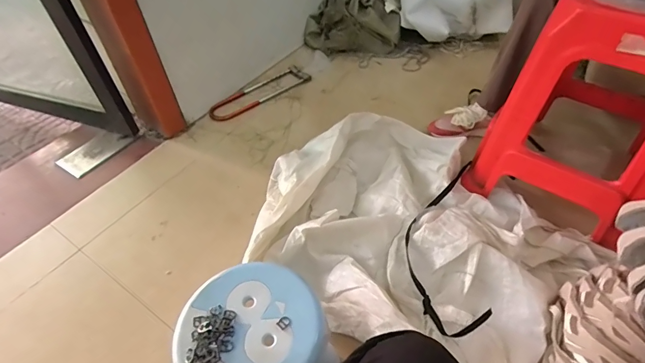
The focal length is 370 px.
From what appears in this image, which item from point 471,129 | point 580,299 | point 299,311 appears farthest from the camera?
point 471,129

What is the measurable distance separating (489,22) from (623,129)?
661 mm

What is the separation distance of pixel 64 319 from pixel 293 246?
20.13 inches

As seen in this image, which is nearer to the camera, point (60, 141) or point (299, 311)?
point (299, 311)

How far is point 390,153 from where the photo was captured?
1064 mm

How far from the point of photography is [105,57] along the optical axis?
3.299ft

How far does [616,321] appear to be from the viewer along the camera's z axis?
59.7cm

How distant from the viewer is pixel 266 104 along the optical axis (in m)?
1.29

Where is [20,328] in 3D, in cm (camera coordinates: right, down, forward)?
(-63.3, 30.8, 78.5)

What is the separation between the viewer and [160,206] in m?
1.02

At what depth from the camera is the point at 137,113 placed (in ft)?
3.84

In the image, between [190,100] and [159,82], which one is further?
[190,100]

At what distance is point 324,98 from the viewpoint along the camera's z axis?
4.200 feet

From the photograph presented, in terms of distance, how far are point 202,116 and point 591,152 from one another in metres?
1.21

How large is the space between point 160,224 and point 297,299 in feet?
1.76

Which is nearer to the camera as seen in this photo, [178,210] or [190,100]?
[178,210]

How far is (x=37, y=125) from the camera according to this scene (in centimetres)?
136.2

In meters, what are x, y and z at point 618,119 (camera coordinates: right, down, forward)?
(0.801, -0.167, 1.014)

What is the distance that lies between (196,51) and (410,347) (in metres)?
1.08

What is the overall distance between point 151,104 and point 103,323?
64.0 centimetres

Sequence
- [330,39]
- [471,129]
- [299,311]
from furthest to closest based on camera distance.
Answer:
[330,39]
[471,129]
[299,311]

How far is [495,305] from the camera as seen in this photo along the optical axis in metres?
0.75

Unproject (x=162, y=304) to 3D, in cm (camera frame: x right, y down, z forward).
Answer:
(-35.3, 27.1, 82.4)
